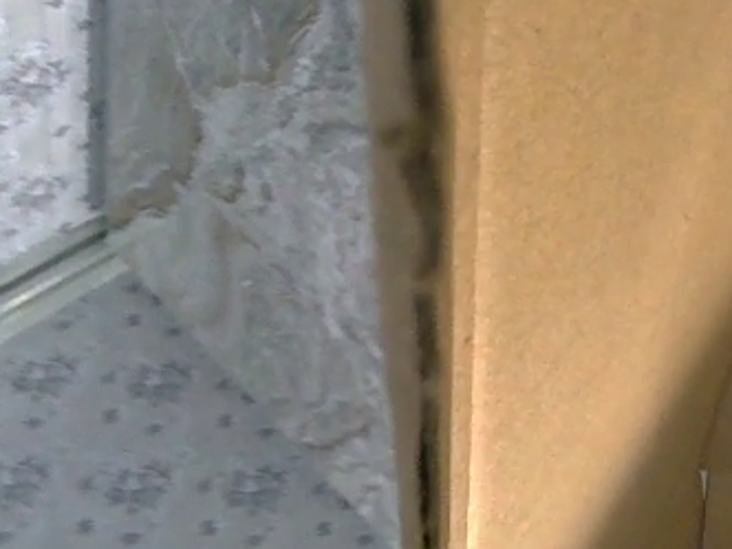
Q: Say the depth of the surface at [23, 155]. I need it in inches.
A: It's about 23.8 in away.
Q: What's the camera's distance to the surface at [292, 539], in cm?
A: The camera is 65.2 cm from the surface at [292, 539].
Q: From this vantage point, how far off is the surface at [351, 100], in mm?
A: That's 399 mm.
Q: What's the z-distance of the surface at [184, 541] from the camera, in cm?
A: 63.4 cm.
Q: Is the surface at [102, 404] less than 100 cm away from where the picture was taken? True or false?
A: True.
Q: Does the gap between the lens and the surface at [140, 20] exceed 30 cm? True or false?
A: True.
